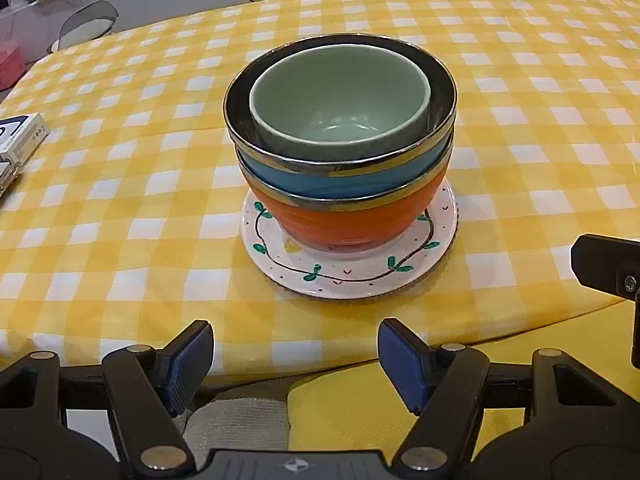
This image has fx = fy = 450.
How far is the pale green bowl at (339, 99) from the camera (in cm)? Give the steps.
Real size ≈ 9.0 cm
Edges: (250, 107), (429, 97)
Size in pixels = √((429 − 250)² + (107 − 97)²) = 179 px
Depth = focal length × real size ÷ size in pixels = 450 × 9.0 ÷ 179 = 22.6 cm
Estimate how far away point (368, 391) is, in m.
0.229
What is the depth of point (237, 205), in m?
0.338
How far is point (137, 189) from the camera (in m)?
0.372
